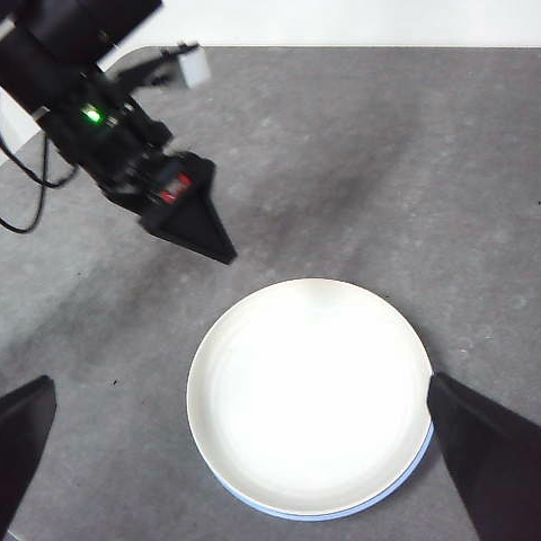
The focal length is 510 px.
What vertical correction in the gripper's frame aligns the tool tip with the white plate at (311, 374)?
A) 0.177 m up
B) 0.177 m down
B
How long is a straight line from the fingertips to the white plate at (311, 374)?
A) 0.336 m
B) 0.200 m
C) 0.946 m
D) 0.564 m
A
